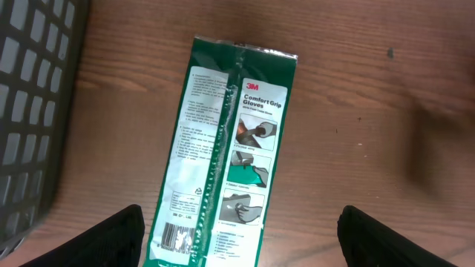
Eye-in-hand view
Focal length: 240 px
**How wide do my fingers need to spread to hold the barcode? [mm] Roughly is fine.**
34 millimeters

**Can you tell how far the green glove pack is from the camera? [mm] Roughly is fine.**
282 millimeters

